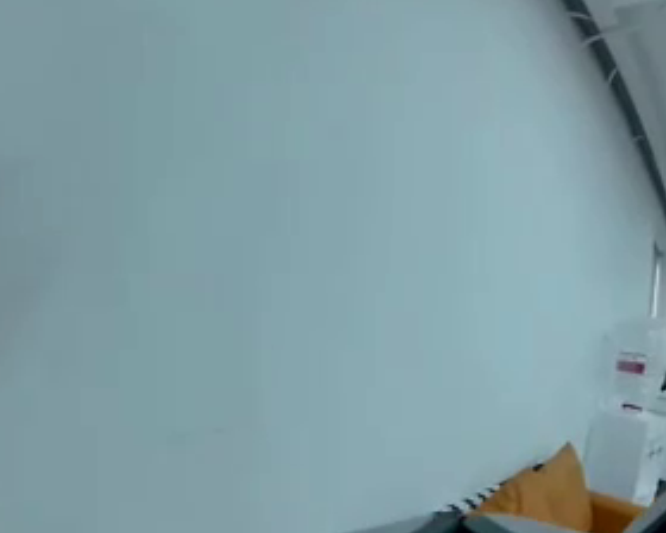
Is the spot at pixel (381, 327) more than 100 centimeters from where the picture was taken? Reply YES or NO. NO
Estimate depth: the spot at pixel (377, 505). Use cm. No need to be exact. 66 centimeters
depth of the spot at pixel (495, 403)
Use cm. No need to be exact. 92 centimeters
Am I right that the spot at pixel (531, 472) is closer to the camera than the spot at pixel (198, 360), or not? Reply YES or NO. NO
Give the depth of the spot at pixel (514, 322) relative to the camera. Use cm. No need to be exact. 101 centimeters
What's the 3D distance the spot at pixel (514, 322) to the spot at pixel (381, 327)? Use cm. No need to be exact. 53 centimeters
